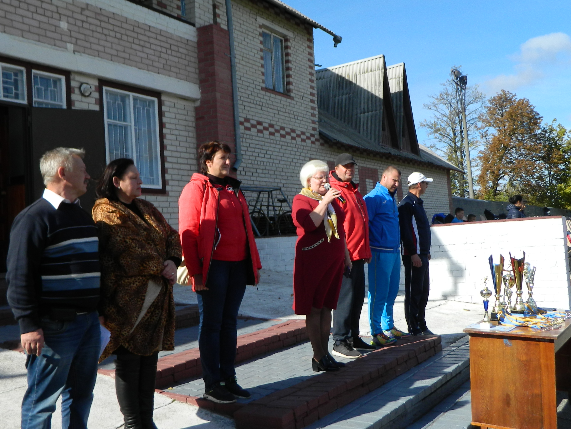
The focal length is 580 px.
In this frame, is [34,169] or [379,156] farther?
[379,156]

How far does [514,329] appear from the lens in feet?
13.2

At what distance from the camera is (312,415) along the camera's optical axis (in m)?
3.82

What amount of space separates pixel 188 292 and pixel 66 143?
2.74 metres

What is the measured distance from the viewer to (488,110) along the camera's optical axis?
41.6 m

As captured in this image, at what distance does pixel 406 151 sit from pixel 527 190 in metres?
23.6

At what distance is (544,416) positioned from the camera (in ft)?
12.4

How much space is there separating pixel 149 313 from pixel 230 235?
0.90m

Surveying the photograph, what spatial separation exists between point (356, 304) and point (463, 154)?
3988 cm

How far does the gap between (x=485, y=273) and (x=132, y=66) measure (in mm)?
6629

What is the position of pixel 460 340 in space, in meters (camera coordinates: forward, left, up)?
(6.78, -2.08, -1.49)

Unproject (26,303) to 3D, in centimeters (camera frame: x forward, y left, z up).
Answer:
(274, 121, -42)

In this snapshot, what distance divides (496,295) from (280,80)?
11056 millimetres

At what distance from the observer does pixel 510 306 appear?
478 cm

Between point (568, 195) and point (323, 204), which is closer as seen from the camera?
point (323, 204)

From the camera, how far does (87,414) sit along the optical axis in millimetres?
3063

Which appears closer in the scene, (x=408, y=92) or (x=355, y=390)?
(x=355, y=390)

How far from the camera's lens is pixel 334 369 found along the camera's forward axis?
4.72 meters

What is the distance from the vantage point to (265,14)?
14331 mm

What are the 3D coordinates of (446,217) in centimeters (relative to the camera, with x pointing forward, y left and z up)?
(1437, -404, -8)

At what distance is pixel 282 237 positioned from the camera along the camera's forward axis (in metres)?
11.5

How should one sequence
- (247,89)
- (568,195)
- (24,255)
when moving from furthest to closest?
1. (568,195)
2. (247,89)
3. (24,255)

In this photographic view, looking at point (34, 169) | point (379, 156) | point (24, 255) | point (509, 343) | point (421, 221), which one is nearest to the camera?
point (24, 255)
